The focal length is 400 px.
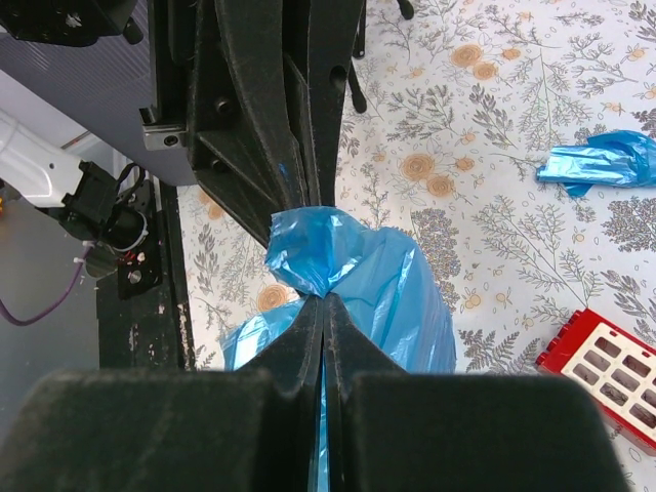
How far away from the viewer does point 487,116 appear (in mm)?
485

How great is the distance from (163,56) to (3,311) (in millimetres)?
674

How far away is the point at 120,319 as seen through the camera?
0.555 metres

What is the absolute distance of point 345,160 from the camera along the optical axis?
53.1 cm

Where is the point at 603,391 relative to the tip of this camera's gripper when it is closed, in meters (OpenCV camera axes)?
(0.215, 0.090, 0.160)

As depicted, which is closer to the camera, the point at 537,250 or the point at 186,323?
the point at 537,250

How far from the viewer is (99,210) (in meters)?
0.510

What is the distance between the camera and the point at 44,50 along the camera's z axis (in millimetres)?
393

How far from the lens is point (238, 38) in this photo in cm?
12.0

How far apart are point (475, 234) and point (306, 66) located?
0.340 m

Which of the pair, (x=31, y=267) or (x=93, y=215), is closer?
(x=93, y=215)

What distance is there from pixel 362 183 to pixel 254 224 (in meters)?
0.352

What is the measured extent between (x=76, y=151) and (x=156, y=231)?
0.333 m

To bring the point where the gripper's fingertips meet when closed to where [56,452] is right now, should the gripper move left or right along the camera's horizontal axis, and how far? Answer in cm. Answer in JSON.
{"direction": "left", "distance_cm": 1.9}

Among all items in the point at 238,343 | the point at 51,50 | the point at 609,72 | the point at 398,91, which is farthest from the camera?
the point at 398,91

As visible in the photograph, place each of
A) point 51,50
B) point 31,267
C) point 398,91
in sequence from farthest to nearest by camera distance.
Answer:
point 31,267
point 398,91
point 51,50

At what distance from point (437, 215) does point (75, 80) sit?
418mm

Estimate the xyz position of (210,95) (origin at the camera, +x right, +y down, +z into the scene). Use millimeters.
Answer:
(-44, -58, 149)

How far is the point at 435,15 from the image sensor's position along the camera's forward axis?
1.922ft

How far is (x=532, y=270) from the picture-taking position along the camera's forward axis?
395 millimetres

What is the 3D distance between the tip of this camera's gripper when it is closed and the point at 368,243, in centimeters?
2.9

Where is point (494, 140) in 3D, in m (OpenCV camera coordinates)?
(0.194, -0.128, 0.468)

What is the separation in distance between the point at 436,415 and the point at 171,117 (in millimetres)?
172

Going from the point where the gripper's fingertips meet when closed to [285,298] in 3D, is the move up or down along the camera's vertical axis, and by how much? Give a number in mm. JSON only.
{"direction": "down", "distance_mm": 38}

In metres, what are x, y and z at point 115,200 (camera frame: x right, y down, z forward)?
(-0.286, -0.067, 0.536)

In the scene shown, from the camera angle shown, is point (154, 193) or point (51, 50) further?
point (154, 193)

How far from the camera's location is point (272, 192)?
0.154 meters
